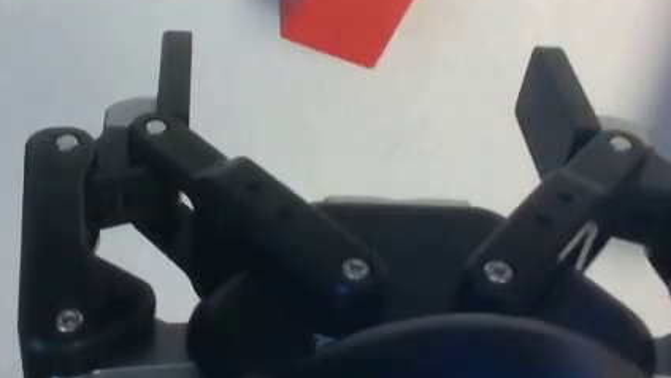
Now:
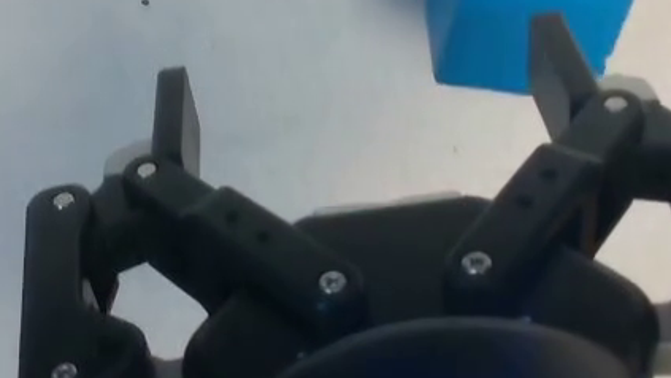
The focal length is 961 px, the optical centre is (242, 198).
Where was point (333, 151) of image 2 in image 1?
out of view
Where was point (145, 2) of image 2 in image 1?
out of view
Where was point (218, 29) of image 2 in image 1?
out of view
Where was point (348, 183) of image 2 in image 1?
out of view
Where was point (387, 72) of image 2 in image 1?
out of view
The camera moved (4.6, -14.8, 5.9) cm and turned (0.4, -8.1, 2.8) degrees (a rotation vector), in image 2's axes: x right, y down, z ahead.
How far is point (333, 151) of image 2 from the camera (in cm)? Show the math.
Same point in image 1: out of view, so can't triangulate
Depth ≈ 37.8 cm
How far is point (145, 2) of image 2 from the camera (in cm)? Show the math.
Same point in image 1: out of view, so can't triangulate
Depth ≈ 34.3 cm
